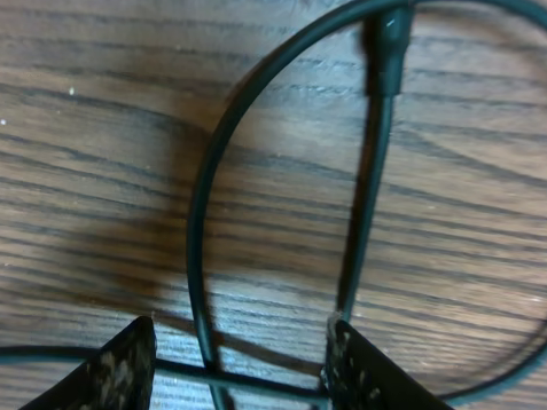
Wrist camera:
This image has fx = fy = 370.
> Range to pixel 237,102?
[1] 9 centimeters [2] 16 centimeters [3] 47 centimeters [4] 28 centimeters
[1] 9 centimeters
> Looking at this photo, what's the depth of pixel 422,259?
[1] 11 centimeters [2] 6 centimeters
[1] 11 centimeters
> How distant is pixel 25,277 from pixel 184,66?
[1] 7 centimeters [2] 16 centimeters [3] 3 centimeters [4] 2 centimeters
[1] 7 centimeters
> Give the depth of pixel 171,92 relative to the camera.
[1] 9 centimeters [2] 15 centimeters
[1] 9 centimeters
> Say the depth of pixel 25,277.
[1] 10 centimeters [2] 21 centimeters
[1] 10 centimeters
